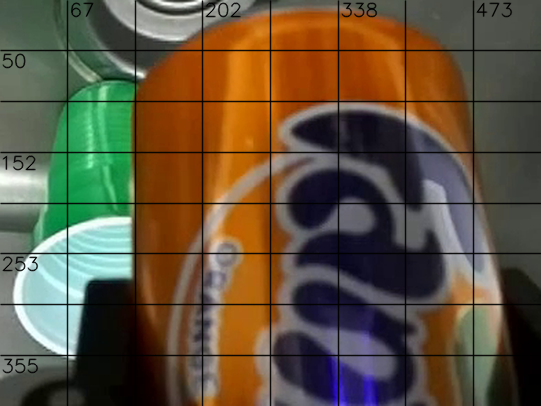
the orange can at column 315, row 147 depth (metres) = 0.141
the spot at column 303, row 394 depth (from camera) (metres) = 0.127
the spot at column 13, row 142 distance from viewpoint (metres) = 0.500
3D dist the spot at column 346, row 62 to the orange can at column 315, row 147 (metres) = 0.015
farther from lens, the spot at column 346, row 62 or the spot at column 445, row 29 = spot at column 445, row 29
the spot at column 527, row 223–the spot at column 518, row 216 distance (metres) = 0.008
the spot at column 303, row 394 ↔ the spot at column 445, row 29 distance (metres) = 0.372
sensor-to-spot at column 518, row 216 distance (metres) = 0.508
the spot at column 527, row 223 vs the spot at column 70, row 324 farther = spot at column 527, row 223
